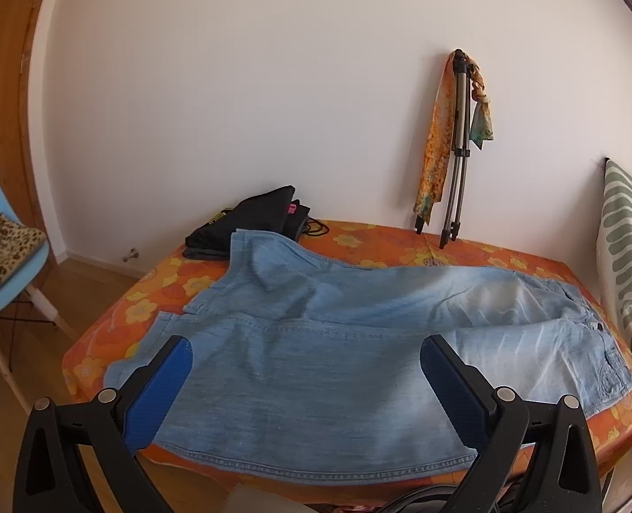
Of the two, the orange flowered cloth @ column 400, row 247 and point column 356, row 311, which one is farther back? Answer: orange flowered cloth @ column 400, row 247
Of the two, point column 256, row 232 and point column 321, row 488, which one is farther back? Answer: point column 256, row 232
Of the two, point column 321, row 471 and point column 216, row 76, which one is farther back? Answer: point column 216, row 76
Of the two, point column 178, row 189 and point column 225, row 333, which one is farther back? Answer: point column 178, row 189
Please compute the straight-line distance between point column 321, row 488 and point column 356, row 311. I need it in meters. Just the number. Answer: 0.266
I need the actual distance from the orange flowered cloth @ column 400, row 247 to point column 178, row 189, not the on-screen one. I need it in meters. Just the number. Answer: 0.722
